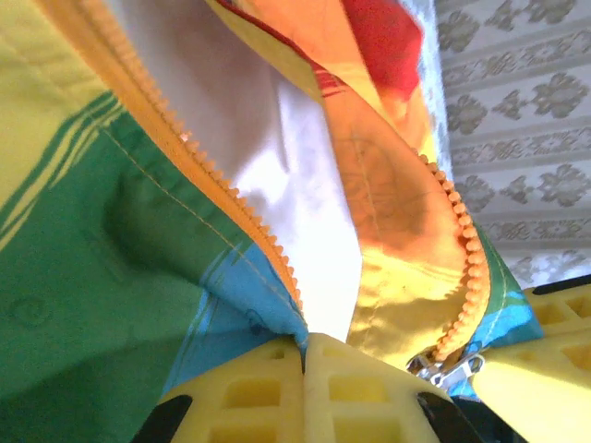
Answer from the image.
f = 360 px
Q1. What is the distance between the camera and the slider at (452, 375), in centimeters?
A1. Approx. 11.4 centimeters

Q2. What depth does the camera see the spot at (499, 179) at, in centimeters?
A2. Approx. 61.8 centimeters

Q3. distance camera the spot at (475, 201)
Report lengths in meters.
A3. Approx. 0.645 meters

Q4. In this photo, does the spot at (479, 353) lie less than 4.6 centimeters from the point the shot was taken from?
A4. No

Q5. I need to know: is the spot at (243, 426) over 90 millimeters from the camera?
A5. No

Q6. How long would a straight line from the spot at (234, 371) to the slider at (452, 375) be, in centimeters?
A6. Approx. 7.7 centimeters

